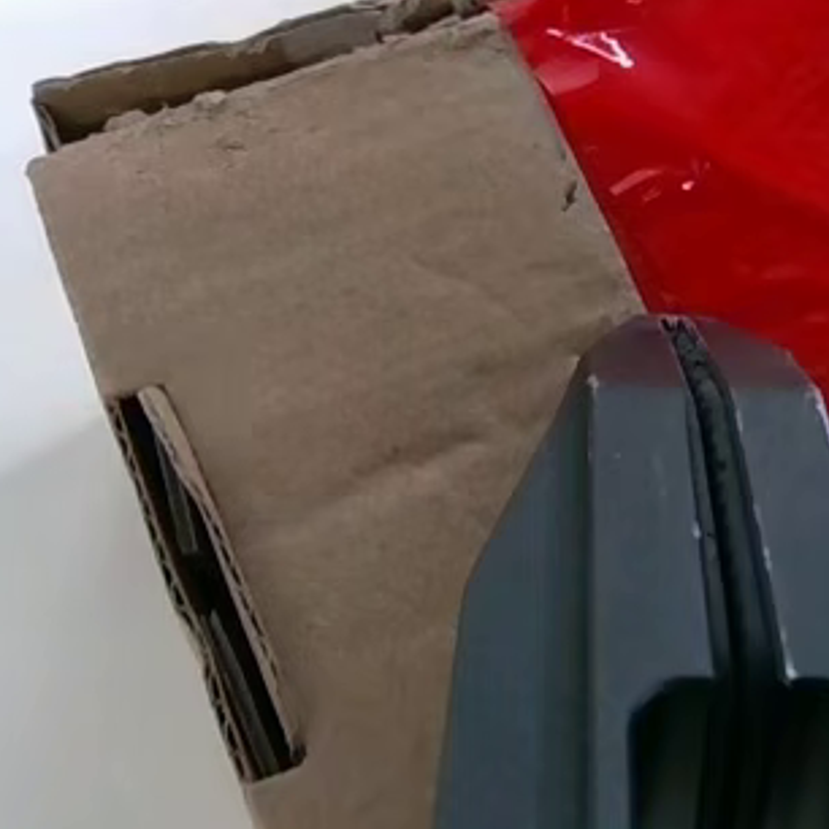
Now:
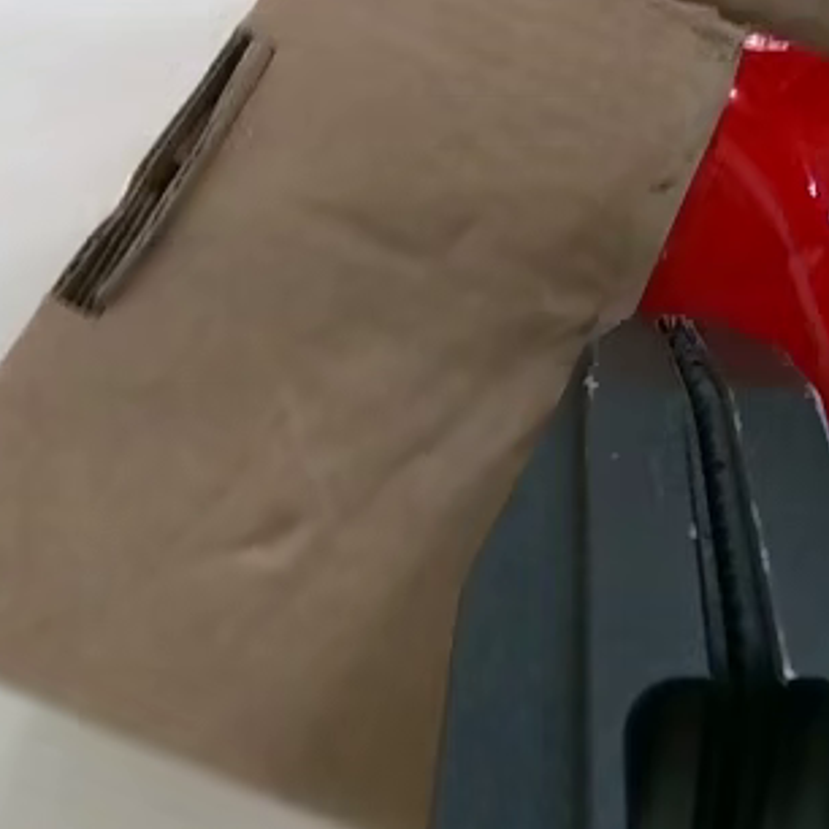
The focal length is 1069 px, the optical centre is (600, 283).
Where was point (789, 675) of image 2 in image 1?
on the gripper
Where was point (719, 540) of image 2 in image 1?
on the gripper
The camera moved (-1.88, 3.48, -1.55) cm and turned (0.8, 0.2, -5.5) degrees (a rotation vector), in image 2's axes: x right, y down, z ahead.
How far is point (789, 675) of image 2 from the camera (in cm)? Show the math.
Same point in image 1: it moves with the camera, so can't triangulate
Depth by eye ≈ 5.7 cm
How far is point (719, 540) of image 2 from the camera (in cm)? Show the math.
Same point in image 1: it moves with the camera, so can't triangulate
Depth by eye ≈ 6.4 cm
